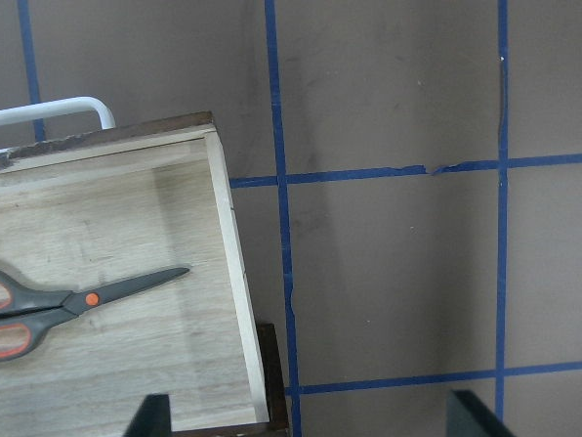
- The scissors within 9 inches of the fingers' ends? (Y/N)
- N.
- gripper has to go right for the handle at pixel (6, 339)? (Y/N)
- N.
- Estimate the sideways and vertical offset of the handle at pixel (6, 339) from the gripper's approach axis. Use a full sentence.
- The gripper should go 9.1 inches to the left and 1.9 inches down.
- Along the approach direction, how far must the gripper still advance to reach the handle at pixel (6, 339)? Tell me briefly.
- I'd say 8.2 inches.
